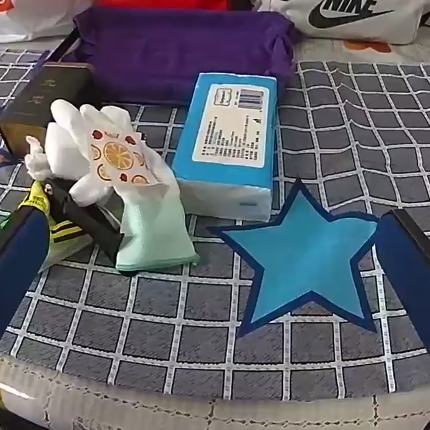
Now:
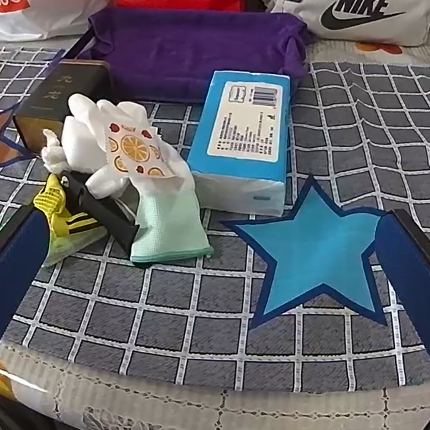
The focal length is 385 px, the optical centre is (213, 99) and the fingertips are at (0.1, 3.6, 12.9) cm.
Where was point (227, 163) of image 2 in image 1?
[212, 169]
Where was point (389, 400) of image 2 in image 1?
[379, 407]
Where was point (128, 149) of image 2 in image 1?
[111, 157]
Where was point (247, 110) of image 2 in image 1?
[233, 114]
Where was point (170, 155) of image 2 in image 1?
[154, 161]
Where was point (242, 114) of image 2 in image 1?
[228, 118]
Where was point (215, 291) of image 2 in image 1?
[202, 300]
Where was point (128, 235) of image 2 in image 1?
[113, 244]
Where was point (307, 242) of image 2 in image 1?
[295, 248]
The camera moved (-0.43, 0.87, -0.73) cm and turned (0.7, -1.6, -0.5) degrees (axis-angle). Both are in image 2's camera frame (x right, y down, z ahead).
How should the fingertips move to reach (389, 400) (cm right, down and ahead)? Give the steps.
Match in image 1: (379, 407)
Lens distortion: too large to triangulate
Depth: about 20.1 cm
Right of the camera: about 13.4 cm
Down from the camera: about 22.8 cm
From the fingertips = (right, down, depth) - fingertips = (13.4, 22.8, 20.1) - (0.1, 3.6, 12.9) = (13.3, 19.2, 7.2) cm
Is that point where the fingertips would close? no
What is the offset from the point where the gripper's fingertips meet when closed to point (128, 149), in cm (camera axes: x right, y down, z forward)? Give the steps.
Match in image 1: (111, 157)
Lens distortion: small
Corrected for the turn = (111, 157) rotated by (-0.7, 1.6, 0.5) degrees = (122, 161)
Parallax in y = 161 - 149 = 12 px
Pixels from centre = 161 - 99 = 62 px
Depth = (focal length * move down - pixels from centre * move ahead) / parallax = (385 * 0.87 - 62 * (-0.73)) / 12 = (334.95 - (-45.26)) / 12 = 380.21 / 12 = 31.7 cm
Right of the camera = (x - centre x) * depth / focal length = (128 - 213) * 31.7 / 385 = -7.0 cm
Down from the camera = (y - centre y) * depth / focal length = (149 - 99) * 31.7 / 385 = 4.1 cm
From the fingertips = (right, down, depth) - fingertips = (-7.0, 4.1, 31.7) - (0.1, 3.6, 12.9) = (-7.1, 0.5, 18.8) cm
Is that point where the fingertips would close? no
